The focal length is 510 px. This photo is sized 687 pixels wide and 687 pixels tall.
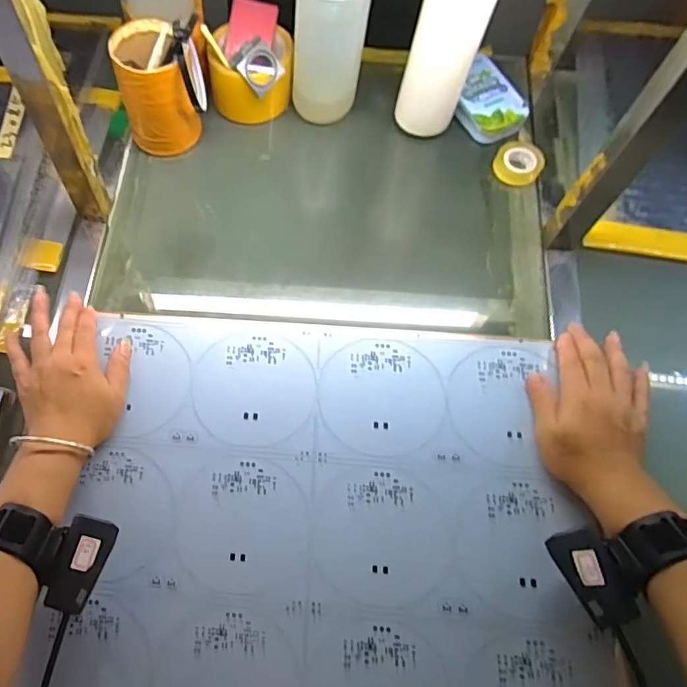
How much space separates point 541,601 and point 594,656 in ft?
0.161

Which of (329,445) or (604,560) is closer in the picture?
(604,560)

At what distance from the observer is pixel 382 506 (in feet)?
1.476

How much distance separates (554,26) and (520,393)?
429mm

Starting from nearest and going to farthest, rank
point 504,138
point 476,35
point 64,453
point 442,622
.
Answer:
point 64,453 → point 442,622 → point 476,35 → point 504,138

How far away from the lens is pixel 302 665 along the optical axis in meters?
0.379

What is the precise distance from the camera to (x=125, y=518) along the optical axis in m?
0.406

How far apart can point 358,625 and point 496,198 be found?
0.467 m

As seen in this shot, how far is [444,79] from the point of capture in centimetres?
61.0

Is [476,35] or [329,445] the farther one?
[476,35]

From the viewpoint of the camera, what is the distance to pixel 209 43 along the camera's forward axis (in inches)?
23.26

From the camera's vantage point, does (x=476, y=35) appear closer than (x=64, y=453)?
No

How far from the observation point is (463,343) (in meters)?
0.538

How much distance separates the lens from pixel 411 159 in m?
0.669

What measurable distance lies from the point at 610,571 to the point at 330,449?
0.229m

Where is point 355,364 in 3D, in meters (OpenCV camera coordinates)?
(0.008, 0.024, 0.511)

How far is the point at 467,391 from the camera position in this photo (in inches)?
20.25

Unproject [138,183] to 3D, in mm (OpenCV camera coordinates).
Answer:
(-238, -179, 583)

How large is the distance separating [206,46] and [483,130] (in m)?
0.319

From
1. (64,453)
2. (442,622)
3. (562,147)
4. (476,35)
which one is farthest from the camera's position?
(562,147)

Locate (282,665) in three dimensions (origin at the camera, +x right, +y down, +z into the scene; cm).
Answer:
(-4.8, 26.2, 37.6)

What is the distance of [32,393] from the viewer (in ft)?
1.346

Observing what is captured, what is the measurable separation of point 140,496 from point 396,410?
0.826 ft
